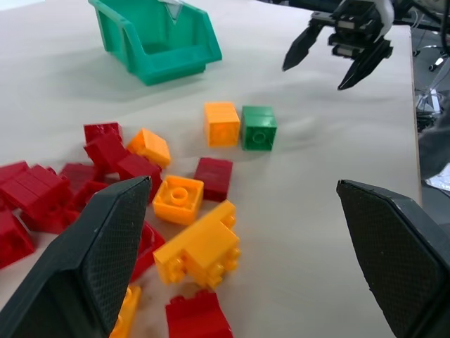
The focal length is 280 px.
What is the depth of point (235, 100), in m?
0.348
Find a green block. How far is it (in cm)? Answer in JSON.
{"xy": [258, 129], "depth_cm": 26.1}
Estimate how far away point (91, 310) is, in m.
0.062
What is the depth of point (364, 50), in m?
0.318
